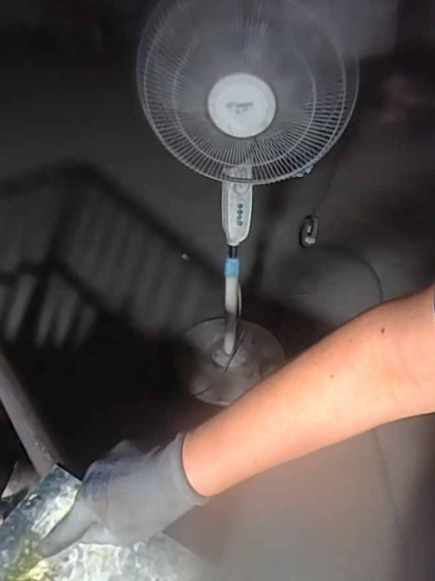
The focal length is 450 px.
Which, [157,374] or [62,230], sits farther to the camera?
[62,230]

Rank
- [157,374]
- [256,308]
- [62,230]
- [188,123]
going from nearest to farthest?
1. [188,123]
2. [157,374]
3. [256,308]
4. [62,230]

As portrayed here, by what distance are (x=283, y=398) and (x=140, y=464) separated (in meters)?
0.132

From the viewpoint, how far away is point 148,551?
1.323ft

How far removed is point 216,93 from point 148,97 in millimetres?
139

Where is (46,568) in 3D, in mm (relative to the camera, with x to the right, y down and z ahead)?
(-147, 238, 395)

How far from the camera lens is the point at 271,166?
945 millimetres

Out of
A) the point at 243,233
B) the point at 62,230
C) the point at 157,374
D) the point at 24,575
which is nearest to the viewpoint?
the point at 24,575

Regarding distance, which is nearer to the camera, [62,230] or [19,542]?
[19,542]

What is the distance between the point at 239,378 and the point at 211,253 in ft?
2.433

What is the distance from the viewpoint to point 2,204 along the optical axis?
2115 mm

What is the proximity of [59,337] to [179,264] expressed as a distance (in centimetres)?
56.6

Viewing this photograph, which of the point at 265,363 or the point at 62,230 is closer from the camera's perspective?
the point at 265,363

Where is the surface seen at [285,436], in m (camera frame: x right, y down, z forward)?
(0.052, 0.110, 0.341)

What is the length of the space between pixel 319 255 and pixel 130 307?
82.0 cm

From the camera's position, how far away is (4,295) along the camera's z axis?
66.71 inches

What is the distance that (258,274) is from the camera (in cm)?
179.7

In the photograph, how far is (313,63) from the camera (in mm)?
765

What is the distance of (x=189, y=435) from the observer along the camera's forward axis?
0.375 m

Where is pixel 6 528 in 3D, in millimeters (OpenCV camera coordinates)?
(-191, 216, 419)

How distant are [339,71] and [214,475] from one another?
69.2 centimetres

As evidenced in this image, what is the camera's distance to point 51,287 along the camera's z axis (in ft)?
5.604

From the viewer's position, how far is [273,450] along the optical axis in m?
0.347
